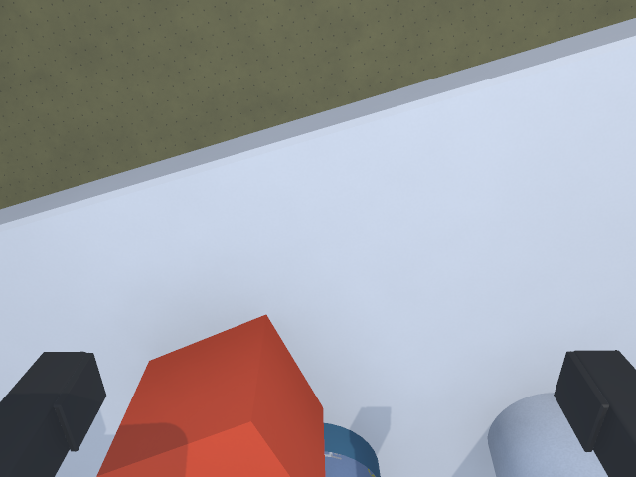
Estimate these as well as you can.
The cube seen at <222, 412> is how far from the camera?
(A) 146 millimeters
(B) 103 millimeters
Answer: A
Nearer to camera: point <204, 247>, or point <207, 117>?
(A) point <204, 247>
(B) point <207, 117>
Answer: A
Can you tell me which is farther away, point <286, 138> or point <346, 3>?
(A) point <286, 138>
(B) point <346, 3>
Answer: B
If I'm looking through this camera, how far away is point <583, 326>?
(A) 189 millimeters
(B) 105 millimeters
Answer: A
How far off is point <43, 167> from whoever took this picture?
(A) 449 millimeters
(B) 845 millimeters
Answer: B
